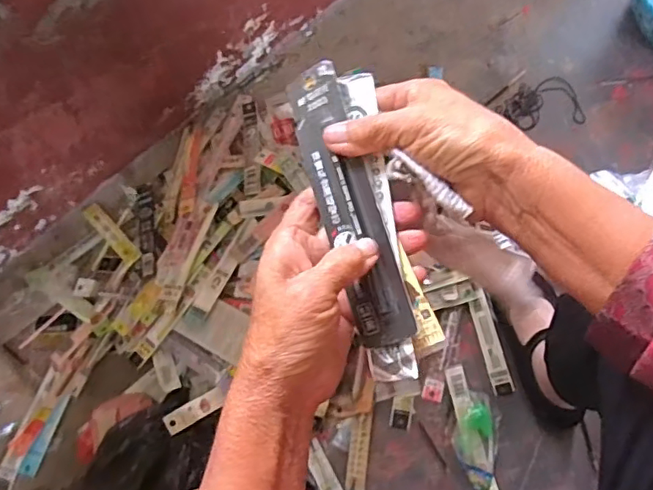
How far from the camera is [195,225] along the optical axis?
0.816 meters

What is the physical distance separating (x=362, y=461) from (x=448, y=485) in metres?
0.112

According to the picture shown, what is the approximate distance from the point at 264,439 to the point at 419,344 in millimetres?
97

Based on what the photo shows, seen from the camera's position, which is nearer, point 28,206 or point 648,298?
point 648,298

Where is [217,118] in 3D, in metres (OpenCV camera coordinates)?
(-0.184, -0.216, 0.953)

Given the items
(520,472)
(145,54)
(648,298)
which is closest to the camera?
(648,298)

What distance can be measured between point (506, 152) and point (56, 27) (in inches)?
23.43

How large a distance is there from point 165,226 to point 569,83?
2.206 ft

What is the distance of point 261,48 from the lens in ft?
3.028

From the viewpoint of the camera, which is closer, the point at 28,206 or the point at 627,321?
the point at 627,321

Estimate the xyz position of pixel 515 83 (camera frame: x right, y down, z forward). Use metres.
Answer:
(0.302, -0.256, 0.857)

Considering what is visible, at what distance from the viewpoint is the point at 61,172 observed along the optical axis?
809 millimetres

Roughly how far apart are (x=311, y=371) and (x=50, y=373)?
64.9 cm

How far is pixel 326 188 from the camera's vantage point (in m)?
0.326

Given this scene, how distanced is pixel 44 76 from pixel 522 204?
632 millimetres

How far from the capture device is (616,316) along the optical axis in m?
0.282

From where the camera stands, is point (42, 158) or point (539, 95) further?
point (539, 95)

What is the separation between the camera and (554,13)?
36.18 inches

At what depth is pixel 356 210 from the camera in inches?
12.46

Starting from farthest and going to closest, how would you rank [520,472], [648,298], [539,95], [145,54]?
[539,95] > [145,54] > [520,472] > [648,298]

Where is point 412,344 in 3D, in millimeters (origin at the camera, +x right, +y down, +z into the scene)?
(48, 55, 307)

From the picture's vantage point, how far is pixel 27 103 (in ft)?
2.317

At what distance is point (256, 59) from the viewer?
3.085ft
